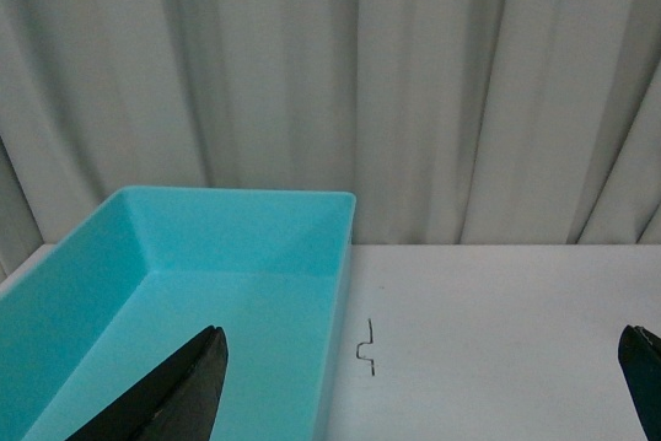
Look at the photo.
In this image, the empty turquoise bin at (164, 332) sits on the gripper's left.
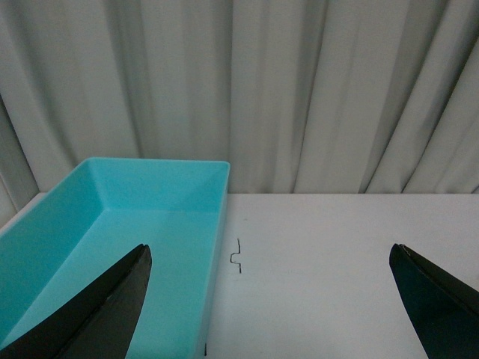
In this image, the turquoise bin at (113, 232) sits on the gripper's left.
